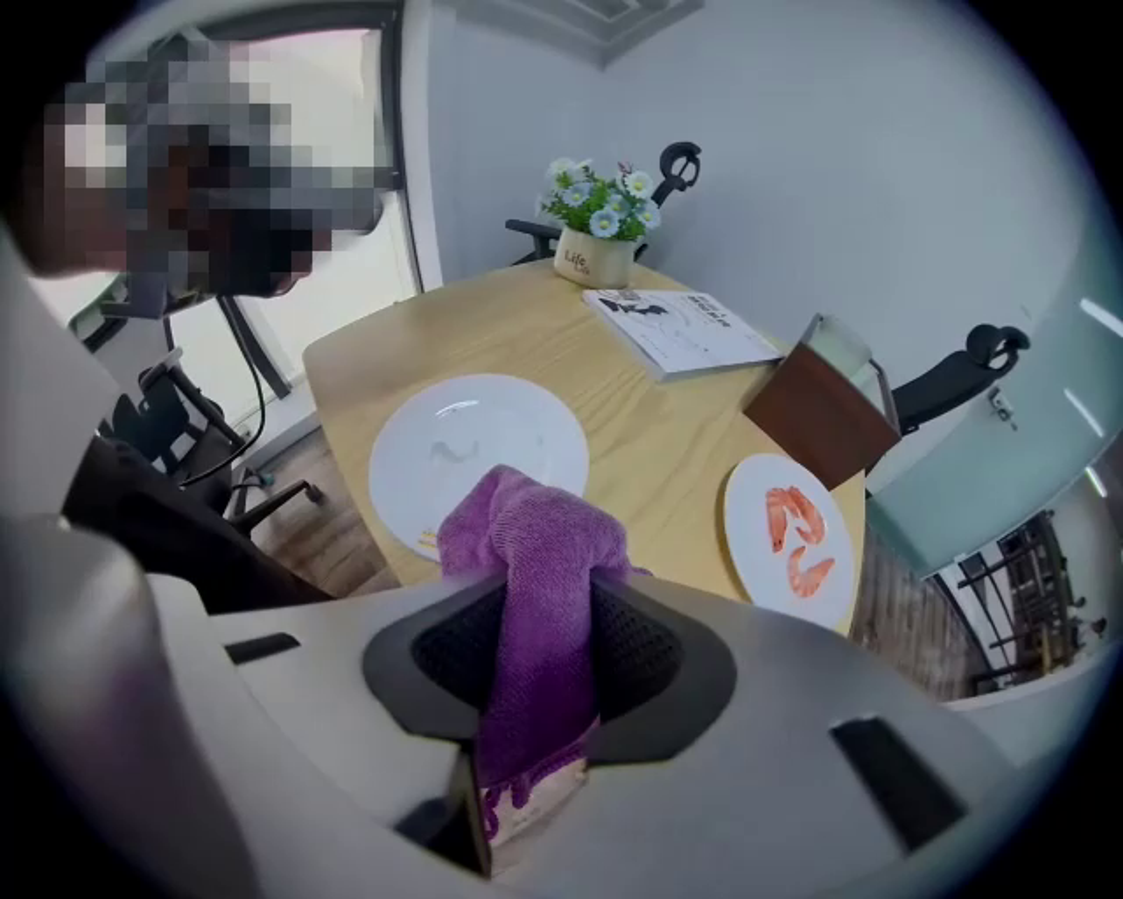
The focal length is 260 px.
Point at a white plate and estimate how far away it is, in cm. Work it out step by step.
Position in the image: (465, 425)
Edge pixels: (372, 499), (571, 411)
Size in the image = √((571 − 372)² + (499 − 411)²) = 218 px
True size ≈ 15.9 cm
Depth = focal length × true size ÷ size in the image = 260 × 15.9 ÷ 218 = 19.0 cm
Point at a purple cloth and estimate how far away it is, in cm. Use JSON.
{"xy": [520, 525], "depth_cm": 10.1}
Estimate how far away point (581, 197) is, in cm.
27.5
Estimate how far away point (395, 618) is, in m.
0.059
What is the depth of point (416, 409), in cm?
19.7
